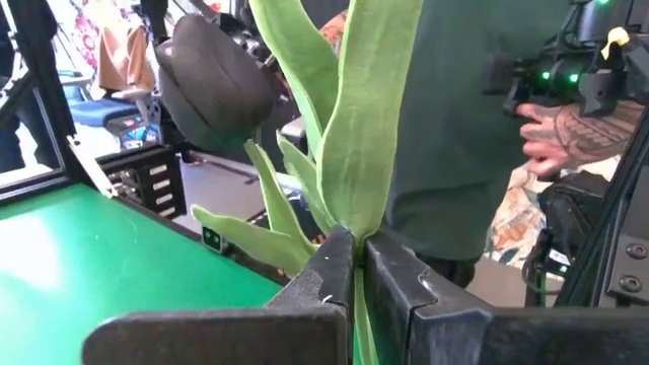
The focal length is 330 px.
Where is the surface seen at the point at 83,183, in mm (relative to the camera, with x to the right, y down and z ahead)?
(-530, -6, 707)

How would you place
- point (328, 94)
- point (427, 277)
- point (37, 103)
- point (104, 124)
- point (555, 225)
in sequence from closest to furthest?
point (427, 277) → point (328, 94) → point (555, 225) → point (37, 103) → point (104, 124)

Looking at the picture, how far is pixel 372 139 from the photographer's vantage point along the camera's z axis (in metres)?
0.10

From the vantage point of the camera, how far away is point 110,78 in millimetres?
2666

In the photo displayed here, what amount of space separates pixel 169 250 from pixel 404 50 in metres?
0.53

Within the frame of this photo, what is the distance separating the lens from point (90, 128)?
241.9 centimetres

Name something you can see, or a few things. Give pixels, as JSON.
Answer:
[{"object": "near-black tulip", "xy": [208, 86]}]

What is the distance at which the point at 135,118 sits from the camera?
2.58m

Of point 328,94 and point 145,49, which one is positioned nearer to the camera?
point 328,94

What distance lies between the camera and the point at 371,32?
0.09 m

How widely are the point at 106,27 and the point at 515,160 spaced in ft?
10.52

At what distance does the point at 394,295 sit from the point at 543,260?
54.5 cm

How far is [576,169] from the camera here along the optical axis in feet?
1.50

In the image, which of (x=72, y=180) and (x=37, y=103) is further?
(x=72, y=180)

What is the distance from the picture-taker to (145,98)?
251.0cm

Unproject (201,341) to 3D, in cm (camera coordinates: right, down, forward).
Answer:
(-1.4, 1.7, 3.5)

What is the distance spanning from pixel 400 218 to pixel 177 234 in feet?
1.38

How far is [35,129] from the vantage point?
65.1 cm
